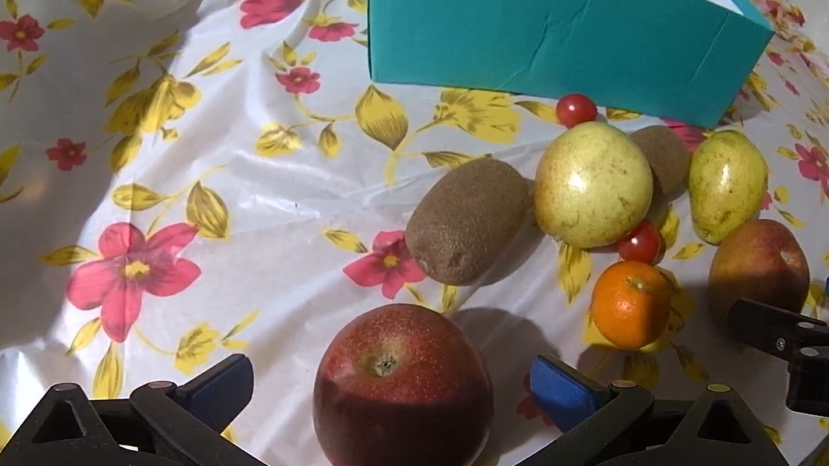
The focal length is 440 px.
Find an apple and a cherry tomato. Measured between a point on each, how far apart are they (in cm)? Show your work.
Apple: at (403, 389), depth ~ 12.5 cm
Cherry tomato: at (575, 108), depth ~ 24.8 cm
Difference in the image plane ~ 17.4 cm
Depth difference = 24.8 - 12.5 = 12.3 cm
Distance = sqrt(difference in the image plane**2 + depth difference**2) = sqrt(17.4**2 + 12.3**2) = 21.3 cm
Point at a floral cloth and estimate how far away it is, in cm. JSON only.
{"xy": [170, 171], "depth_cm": 23.5}
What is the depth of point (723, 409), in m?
0.07
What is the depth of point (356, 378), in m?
0.13
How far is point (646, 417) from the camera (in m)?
0.08
